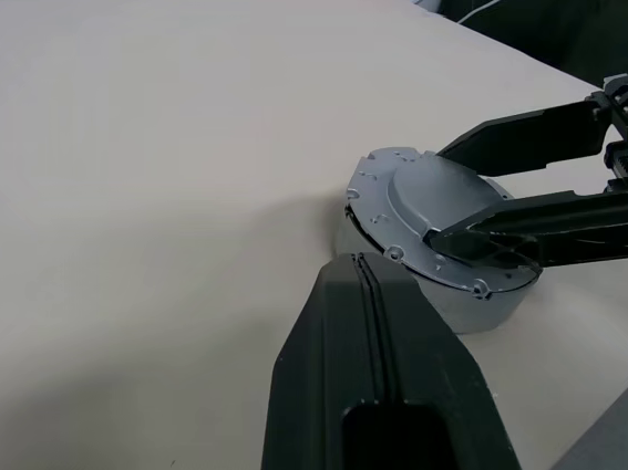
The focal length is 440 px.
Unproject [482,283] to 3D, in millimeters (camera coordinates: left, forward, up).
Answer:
(-65, 167, -19)

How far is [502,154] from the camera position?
8.01 inches

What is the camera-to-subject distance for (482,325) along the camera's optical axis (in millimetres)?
179

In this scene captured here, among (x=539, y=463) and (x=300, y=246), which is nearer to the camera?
(x=539, y=463)

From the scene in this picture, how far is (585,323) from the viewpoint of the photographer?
203 millimetres

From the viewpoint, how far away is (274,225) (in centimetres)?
21.5

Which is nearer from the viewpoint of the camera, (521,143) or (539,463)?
(539,463)

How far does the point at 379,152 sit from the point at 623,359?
0.15 metres

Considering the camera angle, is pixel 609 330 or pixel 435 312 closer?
pixel 435 312

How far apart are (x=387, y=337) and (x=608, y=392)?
162 millimetres

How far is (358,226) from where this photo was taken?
0.18m

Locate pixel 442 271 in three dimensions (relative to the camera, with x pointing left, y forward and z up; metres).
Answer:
(-0.049, 0.168, -0.014)

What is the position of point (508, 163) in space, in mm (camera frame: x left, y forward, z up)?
(-92, 204, 34)

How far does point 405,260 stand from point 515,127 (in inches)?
3.35

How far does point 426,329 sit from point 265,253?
0.448 feet

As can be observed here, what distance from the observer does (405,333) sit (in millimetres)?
66

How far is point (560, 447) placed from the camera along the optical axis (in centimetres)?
15.2

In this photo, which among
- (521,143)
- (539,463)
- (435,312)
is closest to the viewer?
(435,312)

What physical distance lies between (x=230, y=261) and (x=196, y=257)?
15 mm

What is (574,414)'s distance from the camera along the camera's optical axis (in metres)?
0.16

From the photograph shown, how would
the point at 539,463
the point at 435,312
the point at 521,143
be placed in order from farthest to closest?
the point at 521,143, the point at 539,463, the point at 435,312

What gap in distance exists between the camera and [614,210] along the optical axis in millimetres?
140

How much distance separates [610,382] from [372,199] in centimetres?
12.5
